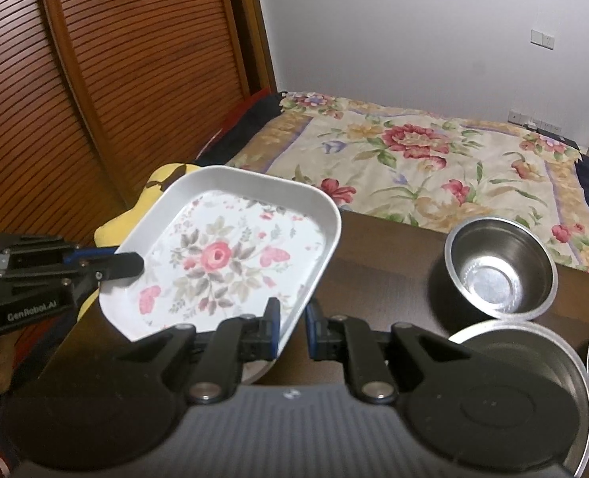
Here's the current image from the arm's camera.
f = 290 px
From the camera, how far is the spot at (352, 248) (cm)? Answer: 33.3 cm.
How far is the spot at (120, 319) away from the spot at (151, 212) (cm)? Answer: 7.8 cm.
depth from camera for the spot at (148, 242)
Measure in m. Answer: 0.193 m.
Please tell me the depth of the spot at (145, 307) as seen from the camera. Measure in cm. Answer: 17.1 cm.
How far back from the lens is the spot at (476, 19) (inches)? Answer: 45.4 in.
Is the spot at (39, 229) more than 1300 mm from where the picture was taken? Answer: Nope.
